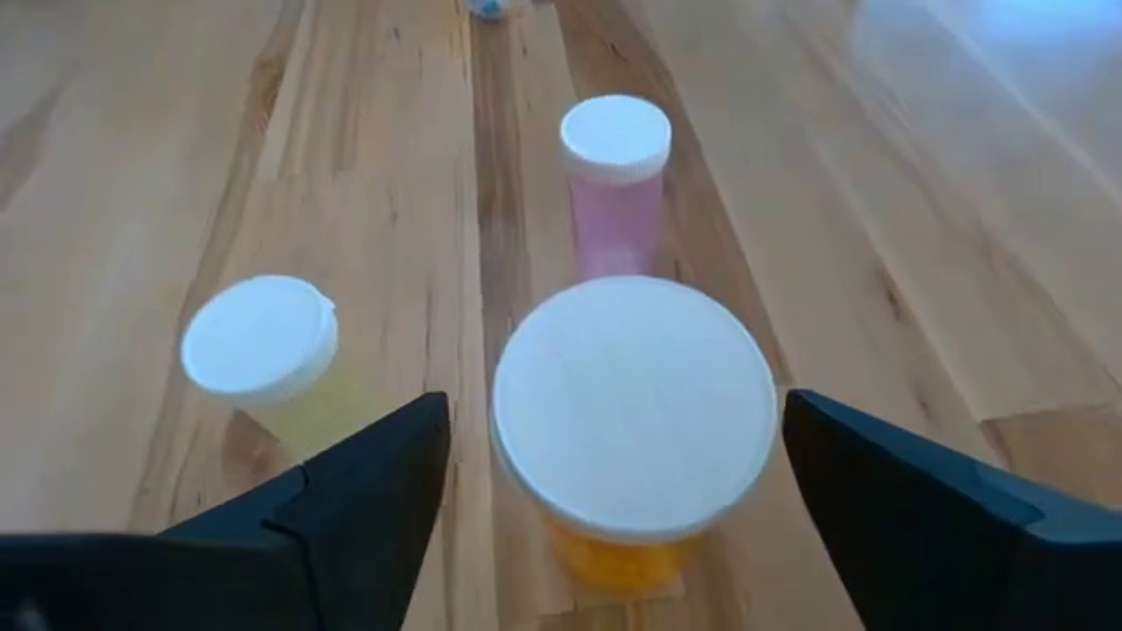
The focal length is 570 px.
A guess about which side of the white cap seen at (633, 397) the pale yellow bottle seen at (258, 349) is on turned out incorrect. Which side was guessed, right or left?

right

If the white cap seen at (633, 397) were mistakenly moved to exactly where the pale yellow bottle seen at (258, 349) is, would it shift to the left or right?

left

